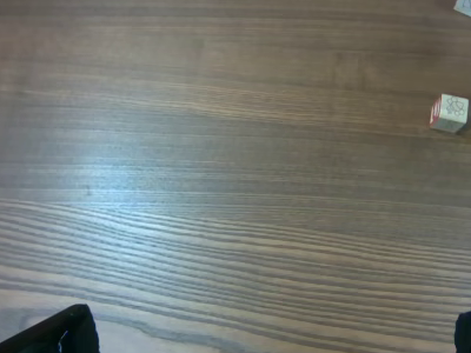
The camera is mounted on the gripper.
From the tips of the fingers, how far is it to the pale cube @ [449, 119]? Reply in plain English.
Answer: The gap from the gripper tips to the pale cube @ [449, 119] is around 37.9 centimetres.
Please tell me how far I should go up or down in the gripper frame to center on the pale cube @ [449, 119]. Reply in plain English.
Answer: The up/down move of the end effector in its own frame that lines it up with the pale cube @ [449, 119] is 4.0 centimetres down.
